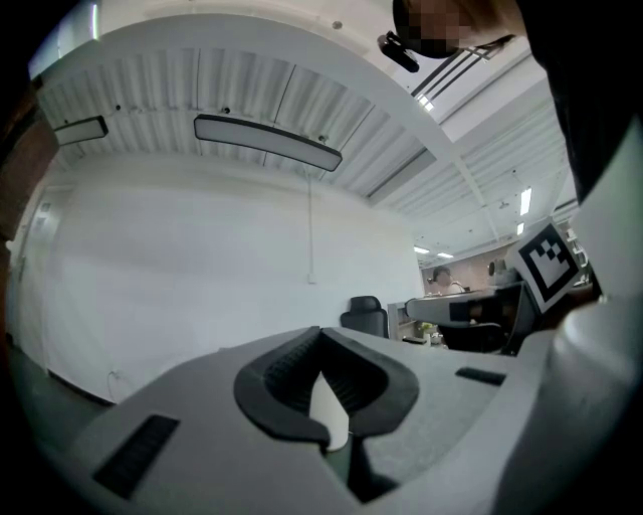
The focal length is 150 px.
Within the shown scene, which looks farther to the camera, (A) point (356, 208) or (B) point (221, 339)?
(A) point (356, 208)

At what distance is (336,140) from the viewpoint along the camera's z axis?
1.39 metres

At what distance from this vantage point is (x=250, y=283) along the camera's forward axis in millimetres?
1177

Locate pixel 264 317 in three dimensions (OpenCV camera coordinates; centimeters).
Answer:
(-45.3, 50.9, 114.0)

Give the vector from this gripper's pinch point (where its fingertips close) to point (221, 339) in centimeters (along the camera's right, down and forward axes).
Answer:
(-75.5, 58.6, 82.7)

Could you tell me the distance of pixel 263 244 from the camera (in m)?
1.33

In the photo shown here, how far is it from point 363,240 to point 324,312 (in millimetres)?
1054

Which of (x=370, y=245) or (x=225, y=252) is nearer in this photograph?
(x=225, y=252)

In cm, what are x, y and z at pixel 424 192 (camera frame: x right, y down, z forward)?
(169.2, -101.6, 207.2)

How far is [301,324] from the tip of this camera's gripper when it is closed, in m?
1.28

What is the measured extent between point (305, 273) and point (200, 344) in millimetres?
1071

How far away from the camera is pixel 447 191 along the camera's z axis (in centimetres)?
197.3

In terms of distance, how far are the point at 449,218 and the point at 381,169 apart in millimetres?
2316

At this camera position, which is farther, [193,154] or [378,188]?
[378,188]

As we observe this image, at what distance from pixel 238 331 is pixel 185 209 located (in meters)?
1.17

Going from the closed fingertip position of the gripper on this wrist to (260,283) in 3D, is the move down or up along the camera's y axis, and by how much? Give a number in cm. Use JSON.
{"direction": "down", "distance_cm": 18.4}

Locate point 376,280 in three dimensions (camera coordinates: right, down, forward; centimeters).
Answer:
(69.9, 31.5, 181.3)

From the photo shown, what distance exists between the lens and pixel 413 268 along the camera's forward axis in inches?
90.50

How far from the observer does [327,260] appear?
1.58 metres

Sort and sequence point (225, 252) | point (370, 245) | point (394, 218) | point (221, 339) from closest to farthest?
point (221, 339) < point (225, 252) < point (370, 245) < point (394, 218)

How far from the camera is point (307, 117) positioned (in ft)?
3.69

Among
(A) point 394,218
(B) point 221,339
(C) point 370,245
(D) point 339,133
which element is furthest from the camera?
(A) point 394,218

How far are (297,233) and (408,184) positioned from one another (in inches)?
69.32

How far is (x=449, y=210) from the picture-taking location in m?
2.46

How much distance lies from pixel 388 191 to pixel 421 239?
103.69 inches

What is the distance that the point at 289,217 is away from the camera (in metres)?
1.55

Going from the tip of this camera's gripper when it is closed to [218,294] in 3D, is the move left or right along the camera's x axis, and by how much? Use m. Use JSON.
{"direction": "left", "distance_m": 0.805}
